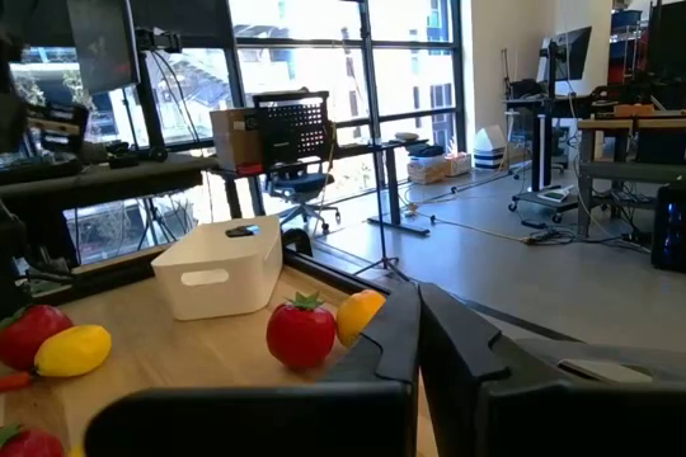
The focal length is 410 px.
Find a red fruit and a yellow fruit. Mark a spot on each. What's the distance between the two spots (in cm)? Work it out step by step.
Red fruit: at (38, 321), depth ≈ 43.7 cm
Yellow fruit: at (73, 353), depth ≈ 41.6 cm
Gap across the image ≈ 6.0 cm
Depth gap = 43.7 - 41.6 = 2.1 cm
Distance = sqrt(gap across the image^2 + depth gap^2) = sqrt(6.0^2 + 2.1^2) = 6.4 cm
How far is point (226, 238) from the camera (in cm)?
68.5
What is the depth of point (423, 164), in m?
4.881
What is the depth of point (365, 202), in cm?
440.2
